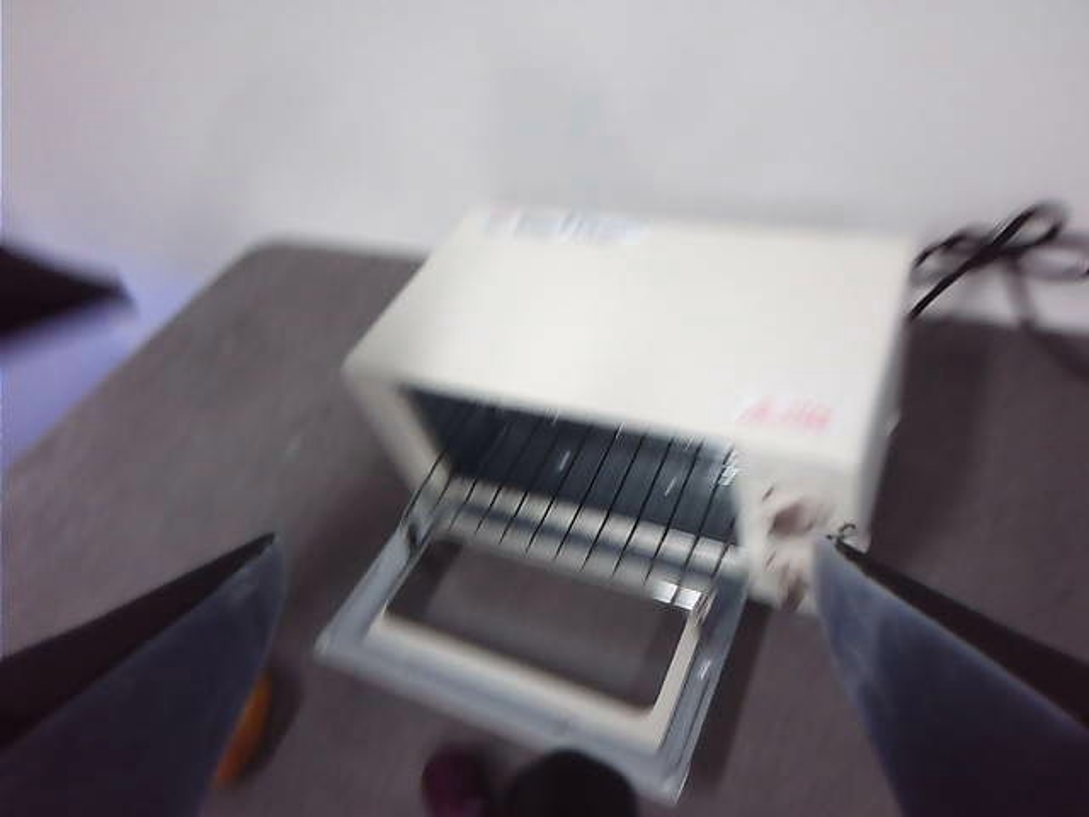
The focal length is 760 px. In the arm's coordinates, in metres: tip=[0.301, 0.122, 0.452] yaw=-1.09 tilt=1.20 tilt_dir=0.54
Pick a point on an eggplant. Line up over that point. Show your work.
Eggplant: pixel (456, 785)
Where the gripper would land: below the picture
Gap right in the picture: about -0.129 m
Gap up in the picture: about 0.127 m
Picture right, in the arm's axes = (cos(yaw), sin(yaw)) = (cos(-1.09), sin(-1.09)) = (0.462, -0.887)
Picture up, in the arm's axes = (-sin(yaw), cos(yaw)) = (0.887, 0.462)
Move = gap right * picture right + gap up * picture up = -0.129 * (0.462, -0.887) + 0.127 * (0.887, 0.462) = (0.053, 0.173) m
New position = tip + move = (0.301, 0.122) + (0.053, 0.173) = (0.354, 0.295) m
Length of the move = sqrt(0.053^2 + 0.173^2) = 0.181 m
Lined up before moving (within 0.02 m)? 0.181 >= 0.02, so no
